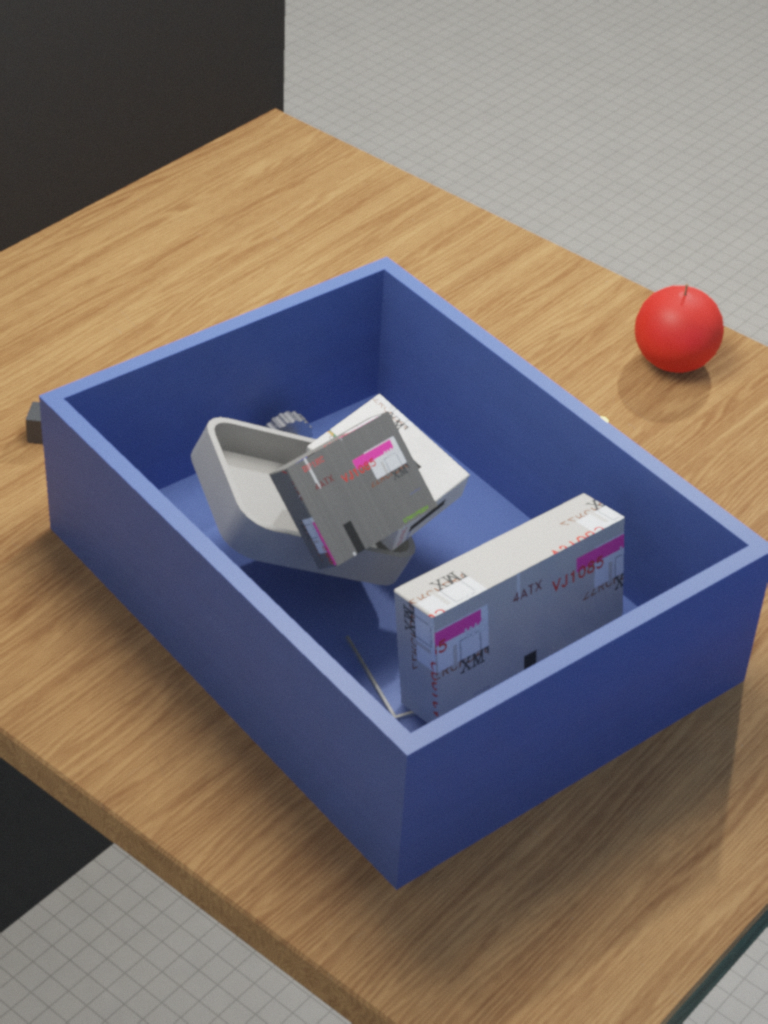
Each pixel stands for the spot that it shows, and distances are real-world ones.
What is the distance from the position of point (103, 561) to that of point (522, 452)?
0.31m

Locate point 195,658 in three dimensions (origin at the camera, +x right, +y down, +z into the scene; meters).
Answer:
(-0.124, 0.096, 1.291)

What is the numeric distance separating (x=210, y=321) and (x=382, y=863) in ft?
1.91

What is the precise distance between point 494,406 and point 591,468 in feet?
0.34

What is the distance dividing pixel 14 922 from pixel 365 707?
1.19m

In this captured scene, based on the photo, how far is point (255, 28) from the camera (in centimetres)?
179.9

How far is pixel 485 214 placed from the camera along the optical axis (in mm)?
1753

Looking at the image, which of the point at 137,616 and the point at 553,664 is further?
the point at 137,616

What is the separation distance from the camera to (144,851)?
1211 mm

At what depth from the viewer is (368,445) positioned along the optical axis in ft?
4.17

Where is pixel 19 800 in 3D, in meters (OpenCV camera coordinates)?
(-0.386, 0.305, 2.085)

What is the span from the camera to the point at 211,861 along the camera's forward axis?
1191 mm

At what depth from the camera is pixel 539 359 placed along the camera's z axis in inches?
62.71

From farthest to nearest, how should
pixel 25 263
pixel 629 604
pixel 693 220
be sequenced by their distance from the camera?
pixel 693 220 > pixel 25 263 > pixel 629 604

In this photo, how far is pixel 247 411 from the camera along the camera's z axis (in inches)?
57.41

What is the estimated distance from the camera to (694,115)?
362.6 centimetres

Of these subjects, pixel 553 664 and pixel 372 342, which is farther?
pixel 372 342
